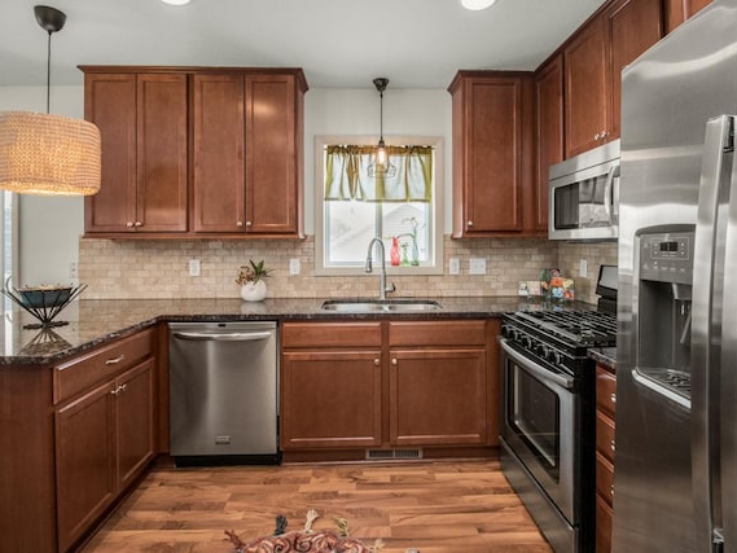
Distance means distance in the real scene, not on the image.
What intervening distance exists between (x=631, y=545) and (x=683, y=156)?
958 millimetres

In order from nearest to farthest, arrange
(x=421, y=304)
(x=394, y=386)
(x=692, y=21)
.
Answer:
(x=692, y=21) → (x=394, y=386) → (x=421, y=304)

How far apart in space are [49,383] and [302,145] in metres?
2.18

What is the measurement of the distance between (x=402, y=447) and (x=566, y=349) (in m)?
1.36

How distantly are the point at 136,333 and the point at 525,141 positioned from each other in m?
2.62

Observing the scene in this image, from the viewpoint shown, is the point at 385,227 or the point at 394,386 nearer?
the point at 394,386

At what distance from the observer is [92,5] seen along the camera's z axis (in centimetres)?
248

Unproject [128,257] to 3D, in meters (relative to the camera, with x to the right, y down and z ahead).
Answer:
(-1.70, -0.14, 3.58)

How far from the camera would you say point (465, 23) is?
105 inches

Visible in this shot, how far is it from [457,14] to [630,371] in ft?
6.70

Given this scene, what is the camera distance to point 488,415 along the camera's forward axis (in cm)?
297

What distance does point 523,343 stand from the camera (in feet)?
8.21

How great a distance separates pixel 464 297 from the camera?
3677 millimetres

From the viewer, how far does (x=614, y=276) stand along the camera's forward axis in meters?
2.79

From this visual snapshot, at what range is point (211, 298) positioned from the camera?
142 inches

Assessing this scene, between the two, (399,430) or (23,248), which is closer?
(399,430)

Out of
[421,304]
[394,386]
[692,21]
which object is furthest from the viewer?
[421,304]

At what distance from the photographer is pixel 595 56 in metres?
2.53

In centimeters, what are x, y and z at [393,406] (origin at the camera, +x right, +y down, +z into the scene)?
(14, 76, 296)

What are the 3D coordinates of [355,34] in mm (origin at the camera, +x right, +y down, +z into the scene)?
(-71, -1334, 2785)

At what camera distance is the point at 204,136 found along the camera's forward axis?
322cm

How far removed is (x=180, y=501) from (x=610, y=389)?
6.89ft

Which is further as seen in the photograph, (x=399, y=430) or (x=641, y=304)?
(x=399, y=430)
